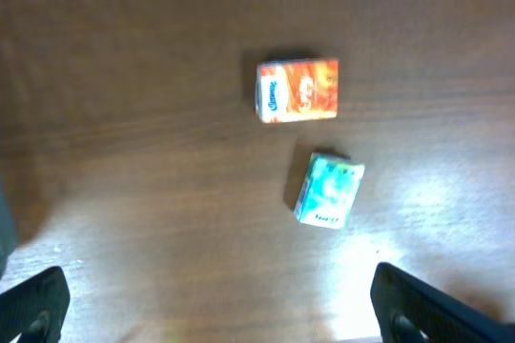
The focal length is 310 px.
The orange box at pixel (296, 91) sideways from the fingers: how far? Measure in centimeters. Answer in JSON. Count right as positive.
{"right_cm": 7.1}
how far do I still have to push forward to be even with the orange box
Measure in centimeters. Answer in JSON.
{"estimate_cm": 22.9}
